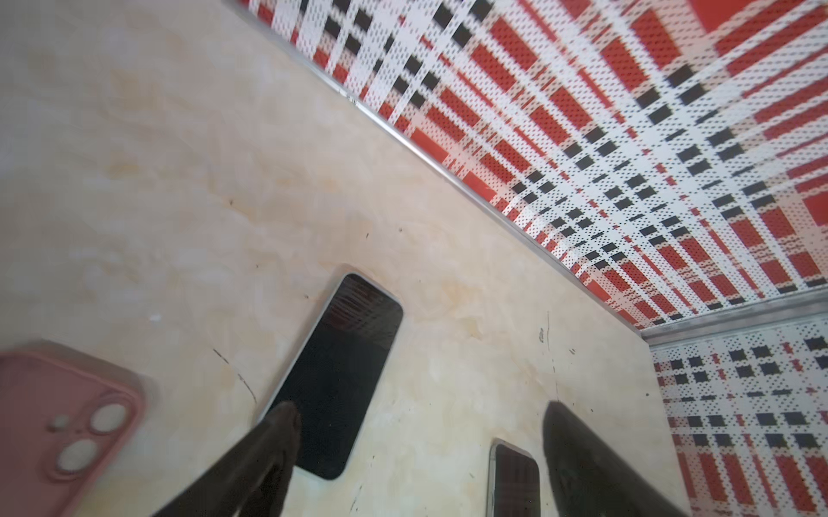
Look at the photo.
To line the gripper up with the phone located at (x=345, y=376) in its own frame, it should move 0.060 metres left and 0.104 metres down.
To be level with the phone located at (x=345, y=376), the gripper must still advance 0.113 metres.
